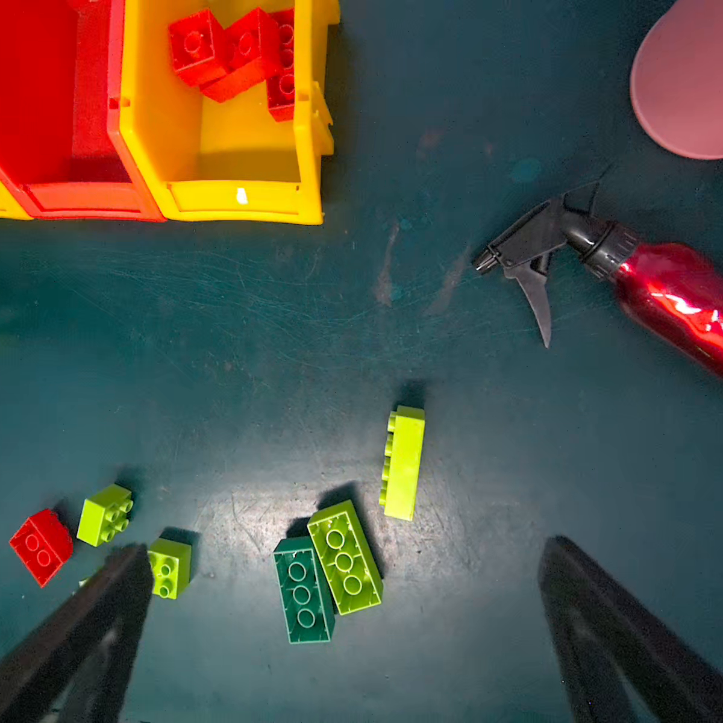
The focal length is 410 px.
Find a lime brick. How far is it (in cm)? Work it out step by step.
Location: (334, 525)
Edge pixels: (323, 567), (370, 549)
Size in the image = sqrt((370 - 323)^2 + (567 - 549)^2) = 50 px
Physical size ≈ 3.7 cm
Depth = focal length * physical size / size in the image = 410 * 3.7 / 50 = 30.3 cm
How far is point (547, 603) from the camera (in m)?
0.094
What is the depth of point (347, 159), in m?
0.302
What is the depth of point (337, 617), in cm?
31.3
